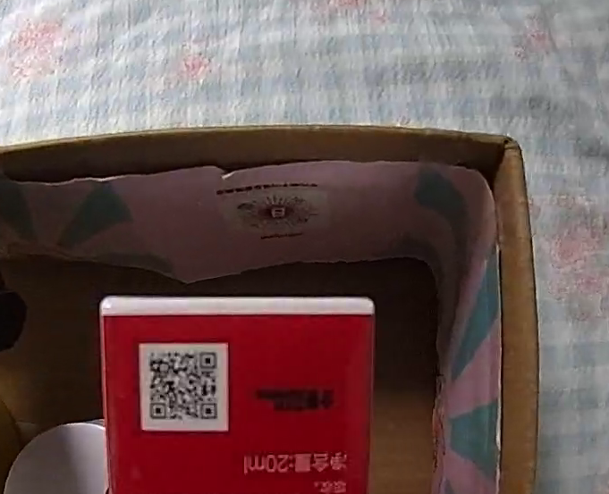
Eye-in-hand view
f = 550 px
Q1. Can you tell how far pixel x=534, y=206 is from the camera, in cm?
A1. 21.6 centimetres.

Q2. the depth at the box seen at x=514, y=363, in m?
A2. 0.109 metres.

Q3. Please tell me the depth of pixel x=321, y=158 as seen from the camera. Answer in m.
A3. 0.130 metres.

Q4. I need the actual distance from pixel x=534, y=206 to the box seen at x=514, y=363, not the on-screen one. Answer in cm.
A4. 12.6 centimetres.

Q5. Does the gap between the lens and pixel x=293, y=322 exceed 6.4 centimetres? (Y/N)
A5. Y.

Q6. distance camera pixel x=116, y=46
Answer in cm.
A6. 25.0 centimetres.

